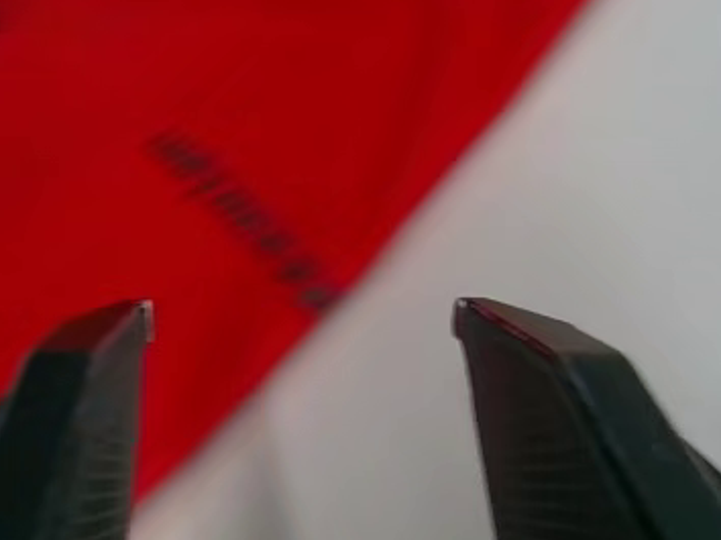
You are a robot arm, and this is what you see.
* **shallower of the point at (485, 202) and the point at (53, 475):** the point at (53, 475)
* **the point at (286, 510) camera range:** 0.147 meters
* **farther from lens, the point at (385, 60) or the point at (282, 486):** the point at (385, 60)
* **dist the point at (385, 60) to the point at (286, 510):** 0.096 meters
